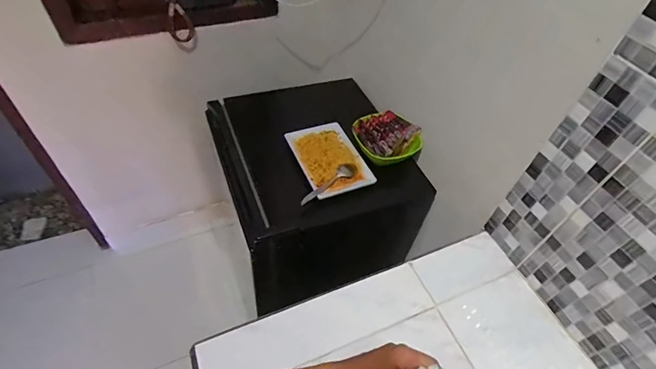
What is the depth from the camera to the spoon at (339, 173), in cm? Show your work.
Opposite edges: (300, 202), (356, 168)
Physical size across the view: about 14.3 cm
Size in pixels = sqrt((356 - 300)^2 + (202 - 168)^2) = 66 px
Focal length: about 380 px
Distance = focal length * physical size / size in pixels = 380 * 14.3 / 66 = 82.3 cm
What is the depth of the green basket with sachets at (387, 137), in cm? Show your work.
Opposite edges: (352, 131), (421, 131)
Physical size across the view: about 16.6 cm
Size in pixels = 421 - 352 = 69 px
Distance = focal length * physical size / size in pixels = 380 * 16.6 / 69 = 91.4 cm
